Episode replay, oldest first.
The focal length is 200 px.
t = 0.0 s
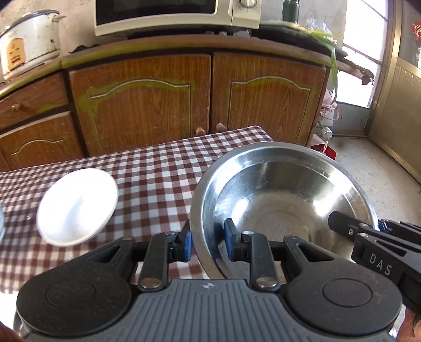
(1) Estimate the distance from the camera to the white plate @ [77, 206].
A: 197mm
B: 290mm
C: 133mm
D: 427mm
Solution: B
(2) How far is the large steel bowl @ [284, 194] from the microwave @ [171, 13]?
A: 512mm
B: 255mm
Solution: A
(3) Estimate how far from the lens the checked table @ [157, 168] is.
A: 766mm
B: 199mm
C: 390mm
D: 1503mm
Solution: C
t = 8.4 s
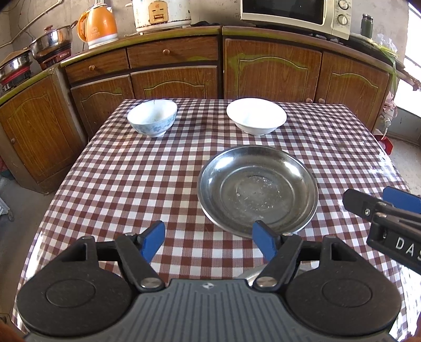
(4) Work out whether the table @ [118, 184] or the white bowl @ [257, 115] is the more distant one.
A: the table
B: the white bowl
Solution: B
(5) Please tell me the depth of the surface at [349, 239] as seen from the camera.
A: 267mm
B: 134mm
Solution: A
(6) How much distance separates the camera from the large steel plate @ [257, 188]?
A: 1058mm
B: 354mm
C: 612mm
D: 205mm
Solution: B
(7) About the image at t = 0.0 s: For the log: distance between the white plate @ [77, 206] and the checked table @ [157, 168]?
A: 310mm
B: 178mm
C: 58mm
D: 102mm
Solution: B
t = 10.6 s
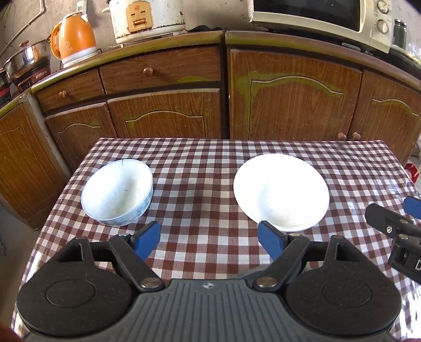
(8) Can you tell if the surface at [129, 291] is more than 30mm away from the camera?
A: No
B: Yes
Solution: B
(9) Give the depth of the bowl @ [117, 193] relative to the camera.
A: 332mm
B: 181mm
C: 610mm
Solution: A
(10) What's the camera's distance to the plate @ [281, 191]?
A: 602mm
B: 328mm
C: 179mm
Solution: B
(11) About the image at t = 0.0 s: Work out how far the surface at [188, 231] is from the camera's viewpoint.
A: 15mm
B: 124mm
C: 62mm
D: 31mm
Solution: B
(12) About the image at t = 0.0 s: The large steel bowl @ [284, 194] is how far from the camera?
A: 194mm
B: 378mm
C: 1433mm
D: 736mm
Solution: A
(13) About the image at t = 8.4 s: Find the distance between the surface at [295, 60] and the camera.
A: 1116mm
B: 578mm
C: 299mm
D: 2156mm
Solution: B
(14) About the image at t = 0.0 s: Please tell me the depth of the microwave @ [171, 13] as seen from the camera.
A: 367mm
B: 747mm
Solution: A
